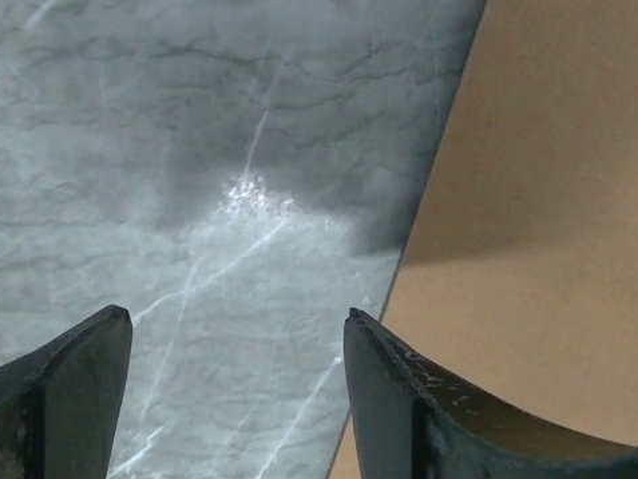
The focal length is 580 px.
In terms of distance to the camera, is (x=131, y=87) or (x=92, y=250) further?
(x=92, y=250)

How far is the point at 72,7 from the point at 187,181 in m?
0.052

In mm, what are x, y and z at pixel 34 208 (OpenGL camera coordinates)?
(-85, 9, -164)

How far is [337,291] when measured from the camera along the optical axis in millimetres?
175

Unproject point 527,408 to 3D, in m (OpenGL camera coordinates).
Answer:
(0.067, -0.055, -0.194)

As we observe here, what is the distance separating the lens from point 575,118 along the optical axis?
0.146 meters

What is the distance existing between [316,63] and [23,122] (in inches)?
3.18

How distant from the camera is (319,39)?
138 mm

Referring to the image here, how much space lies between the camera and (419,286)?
0.173m

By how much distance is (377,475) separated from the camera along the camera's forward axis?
10.7cm

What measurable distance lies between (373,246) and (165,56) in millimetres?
76

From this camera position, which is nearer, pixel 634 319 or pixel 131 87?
pixel 131 87

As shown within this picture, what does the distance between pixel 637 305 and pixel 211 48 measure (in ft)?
0.452

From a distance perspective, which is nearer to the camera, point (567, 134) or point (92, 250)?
point (567, 134)

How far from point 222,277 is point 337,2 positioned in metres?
0.084

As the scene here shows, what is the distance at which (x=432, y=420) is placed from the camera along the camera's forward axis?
80mm

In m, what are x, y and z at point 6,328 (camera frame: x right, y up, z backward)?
(-0.108, -0.031, -0.188)

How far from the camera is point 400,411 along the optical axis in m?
0.090

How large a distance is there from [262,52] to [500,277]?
91 millimetres

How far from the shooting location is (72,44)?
140 mm

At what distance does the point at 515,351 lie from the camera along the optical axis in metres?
0.184
